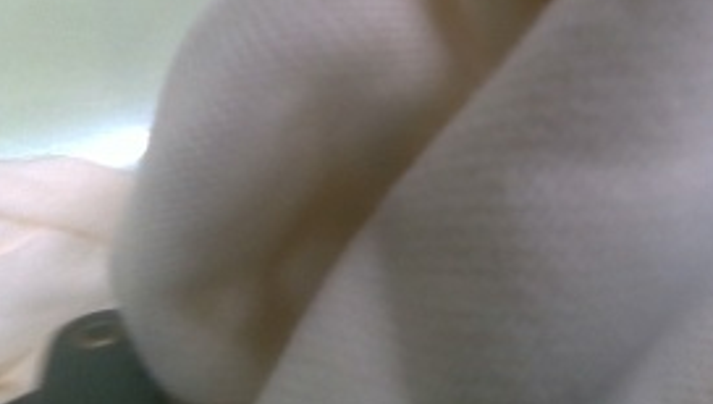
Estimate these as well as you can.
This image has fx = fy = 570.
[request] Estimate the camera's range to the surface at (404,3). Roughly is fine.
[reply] Approximately 7 cm.
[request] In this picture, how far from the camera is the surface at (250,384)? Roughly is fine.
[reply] Approximately 7 cm.
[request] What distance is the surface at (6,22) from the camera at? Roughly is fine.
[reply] Approximately 19 cm.
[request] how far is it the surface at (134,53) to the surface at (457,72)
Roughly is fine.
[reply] Approximately 15 cm.
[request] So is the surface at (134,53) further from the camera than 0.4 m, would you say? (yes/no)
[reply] No.
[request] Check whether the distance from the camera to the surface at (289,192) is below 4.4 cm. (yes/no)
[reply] No.
